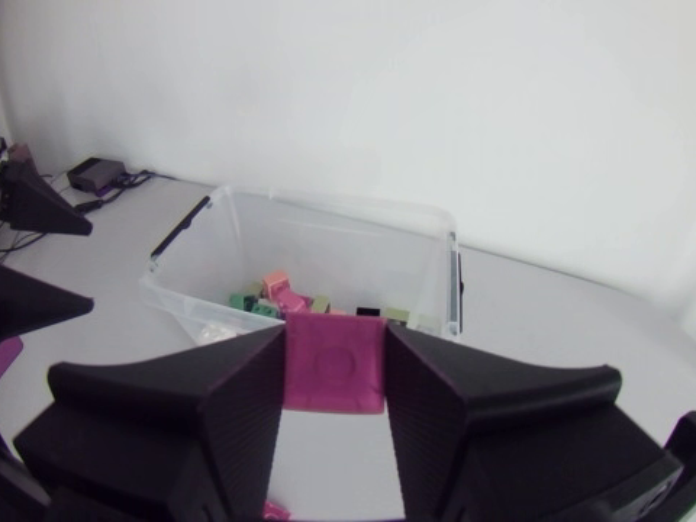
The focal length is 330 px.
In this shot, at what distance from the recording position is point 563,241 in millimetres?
502

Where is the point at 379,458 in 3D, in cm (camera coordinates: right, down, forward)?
(3.5, 21.5, 31.2)

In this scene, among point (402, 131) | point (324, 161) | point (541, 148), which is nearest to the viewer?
point (541, 148)

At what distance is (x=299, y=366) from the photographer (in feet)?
0.324

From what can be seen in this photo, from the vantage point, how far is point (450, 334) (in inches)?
9.31

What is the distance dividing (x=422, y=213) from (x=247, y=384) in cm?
31.1

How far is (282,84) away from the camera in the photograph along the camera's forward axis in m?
0.518

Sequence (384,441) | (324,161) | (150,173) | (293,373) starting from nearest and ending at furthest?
(293,373) < (384,441) < (324,161) < (150,173)

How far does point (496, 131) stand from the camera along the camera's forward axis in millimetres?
439

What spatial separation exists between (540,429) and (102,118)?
3.859 feet

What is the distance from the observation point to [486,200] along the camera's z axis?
20.46 inches

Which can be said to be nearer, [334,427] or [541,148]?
[334,427]

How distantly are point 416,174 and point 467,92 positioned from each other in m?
0.169

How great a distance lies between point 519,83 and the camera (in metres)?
0.377

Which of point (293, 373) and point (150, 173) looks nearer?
point (293, 373)

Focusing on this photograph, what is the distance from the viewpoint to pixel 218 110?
601mm

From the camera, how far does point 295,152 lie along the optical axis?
1.980 ft

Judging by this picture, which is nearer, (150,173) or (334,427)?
(334,427)

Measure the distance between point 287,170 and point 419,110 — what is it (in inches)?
11.55

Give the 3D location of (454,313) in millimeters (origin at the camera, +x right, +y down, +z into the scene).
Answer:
(85, 43, 251)

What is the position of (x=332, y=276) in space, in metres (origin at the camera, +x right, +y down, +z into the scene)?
(-0.020, 0.020, 0.428)

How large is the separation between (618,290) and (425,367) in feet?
2.173

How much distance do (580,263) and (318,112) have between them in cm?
55.7
